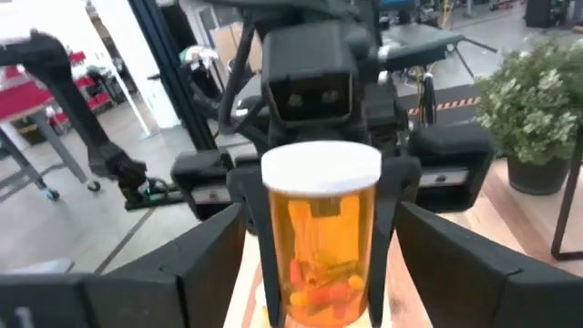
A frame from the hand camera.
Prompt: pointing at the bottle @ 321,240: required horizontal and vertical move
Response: Approximately 0.1 cm left and 0.9 cm down.

